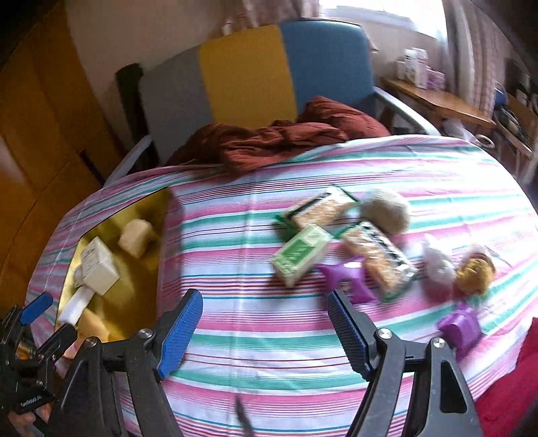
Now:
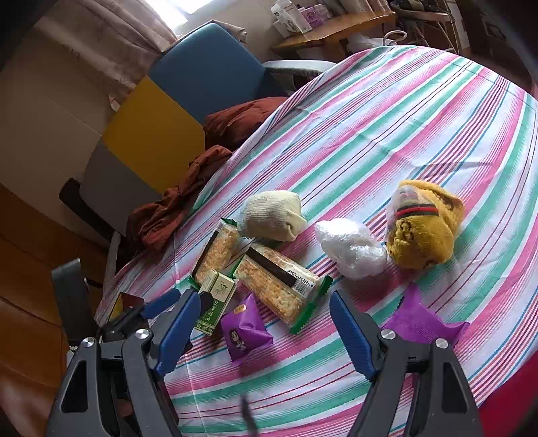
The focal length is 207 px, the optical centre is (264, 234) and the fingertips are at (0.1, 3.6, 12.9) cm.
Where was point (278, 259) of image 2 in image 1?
[388, 242]
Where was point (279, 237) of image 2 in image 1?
[390, 227]
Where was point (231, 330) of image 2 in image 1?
[344, 280]
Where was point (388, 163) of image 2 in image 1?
[460, 227]
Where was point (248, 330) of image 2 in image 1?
[361, 285]
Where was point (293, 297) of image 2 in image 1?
[398, 274]
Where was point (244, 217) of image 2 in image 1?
[371, 197]
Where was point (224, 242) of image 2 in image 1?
[339, 204]
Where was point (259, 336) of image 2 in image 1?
[366, 294]
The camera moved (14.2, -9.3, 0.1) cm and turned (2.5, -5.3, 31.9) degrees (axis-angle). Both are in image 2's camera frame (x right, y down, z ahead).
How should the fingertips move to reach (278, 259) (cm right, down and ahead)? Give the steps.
Match in image 1: (388, 242)
Lens distortion: too large to triangulate
Depth by eye ≈ 20.5 cm
Right of the camera = (x - centre x) × depth / focal length = (278 - 264) × 20.5 / 207 = 1.4 cm
Down from the camera = (y - centre y) × depth / focal length = (259 - 234) × 20.5 / 207 = 2.5 cm
Offset = (right, down, depth) - fingertips = (1.4, 2.5, 20.5) - (0.1, 3.6, 12.9) = (1.3, -1.1, 7.6) cm
Between the fingers? no
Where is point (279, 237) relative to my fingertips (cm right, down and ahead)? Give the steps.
Match in image 1: (390, 227)
Lens distortion: too large to triangulate
Depth by eye ≈ 21.4 cm
Right of the camera = (x - centre x) × depth / focal length = (279 - 264) × 21.4 / 207 = 1.6 cm
Down from the camera = (y - centre y) × depth / focal length = (237 - 234) × 21.4 / 207 = 0.3 cm
Offset = (right, down, depth) - fingertips = (1.6, 0.3, 21.4) - (0.1, 3.6, 12.9) = (1.5, -3.3, 8.5) cm
Between the fingers? no
